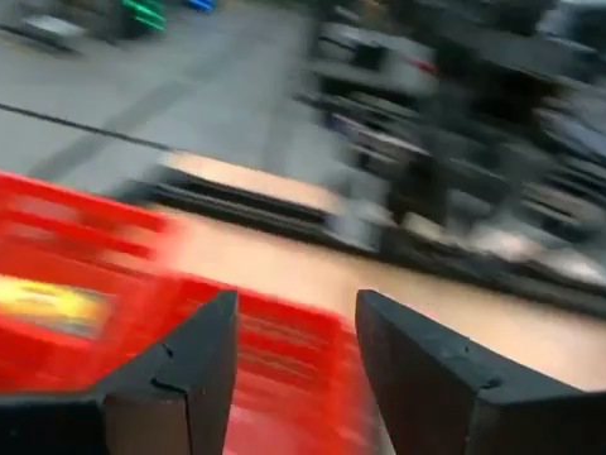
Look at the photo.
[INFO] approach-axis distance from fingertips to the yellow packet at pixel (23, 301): 9.2 centimeters
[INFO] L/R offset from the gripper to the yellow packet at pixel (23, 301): 13.6 centimeters to the left
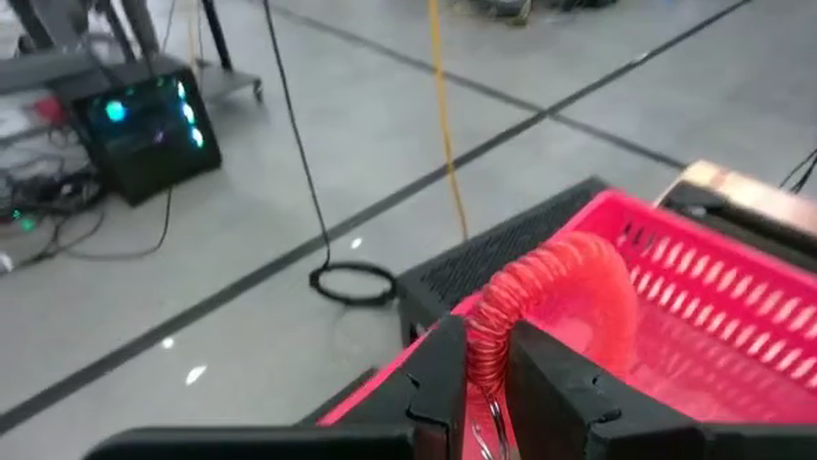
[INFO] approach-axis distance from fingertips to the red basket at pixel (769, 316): 9.8 centimeters
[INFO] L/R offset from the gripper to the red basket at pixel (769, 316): 15.1 centimeters to the right
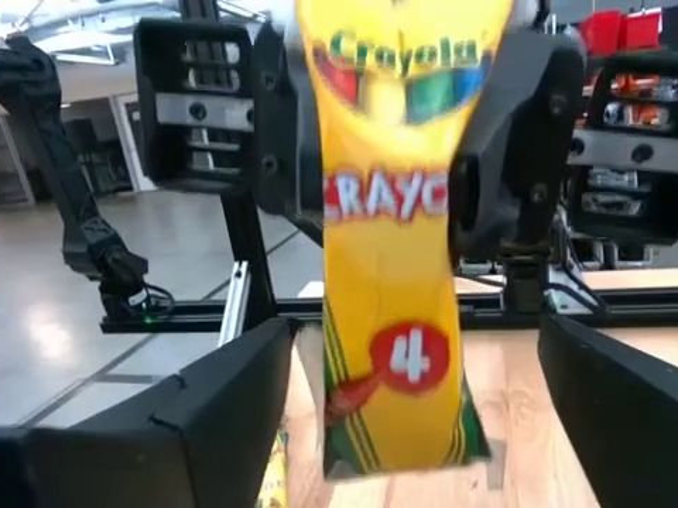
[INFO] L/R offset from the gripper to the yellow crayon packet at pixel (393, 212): 0.6 centimeters to the left
